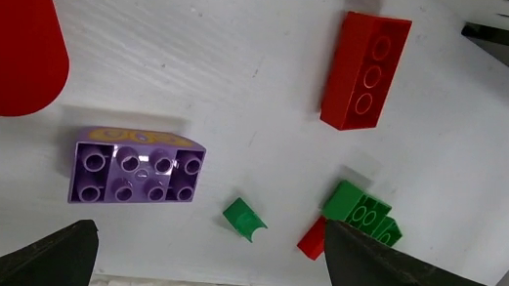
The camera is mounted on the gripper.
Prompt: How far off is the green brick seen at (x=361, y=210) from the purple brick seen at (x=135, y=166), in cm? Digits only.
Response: 18.5

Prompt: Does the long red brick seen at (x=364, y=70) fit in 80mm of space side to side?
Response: yes

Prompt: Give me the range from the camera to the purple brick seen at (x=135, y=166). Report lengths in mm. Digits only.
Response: 174

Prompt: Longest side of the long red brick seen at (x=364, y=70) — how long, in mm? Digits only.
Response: 63

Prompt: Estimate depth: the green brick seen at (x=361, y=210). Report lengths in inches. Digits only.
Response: 11.3

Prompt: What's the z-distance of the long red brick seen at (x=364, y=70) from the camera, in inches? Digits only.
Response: 8.4

